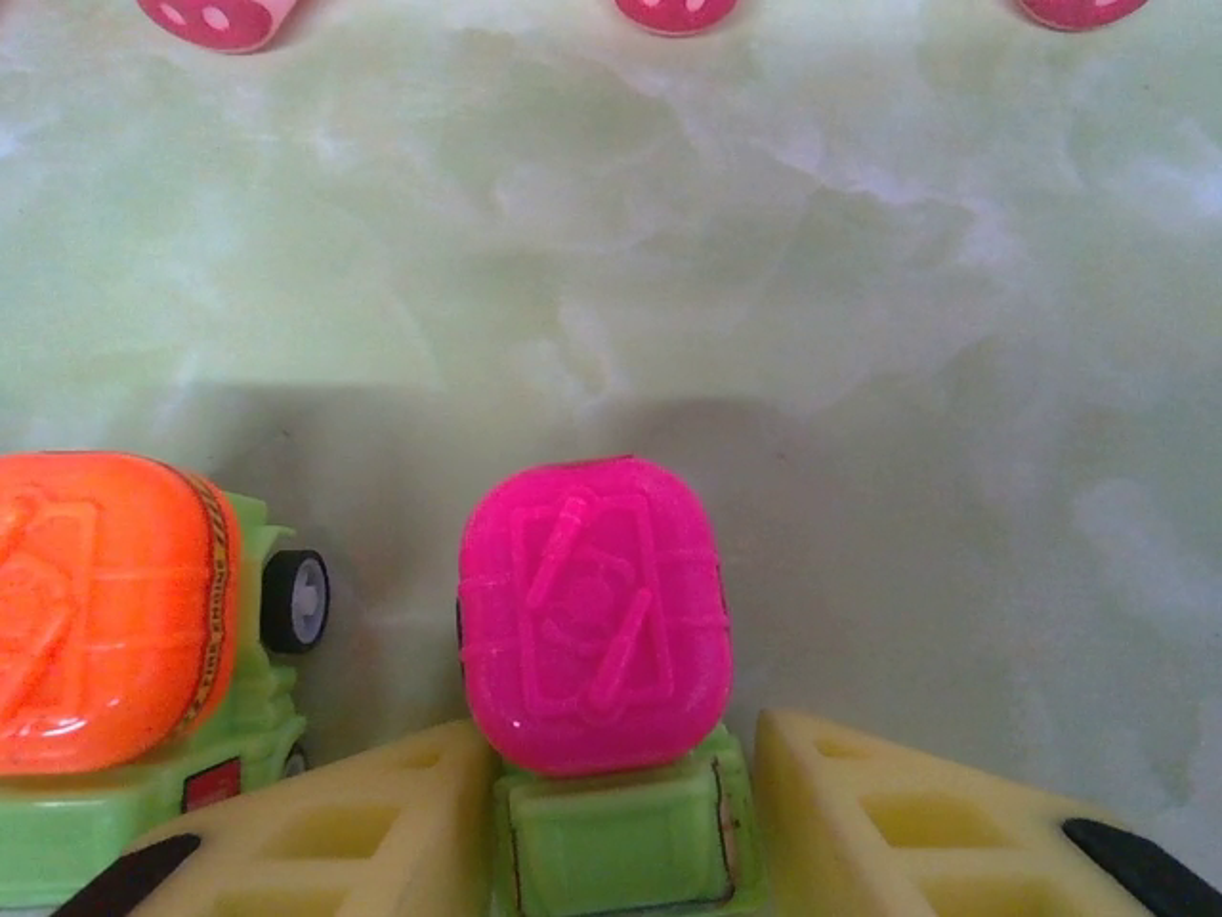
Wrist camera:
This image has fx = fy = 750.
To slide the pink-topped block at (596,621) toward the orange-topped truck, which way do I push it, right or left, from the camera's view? Left.
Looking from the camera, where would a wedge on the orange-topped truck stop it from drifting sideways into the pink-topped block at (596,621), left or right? Right.
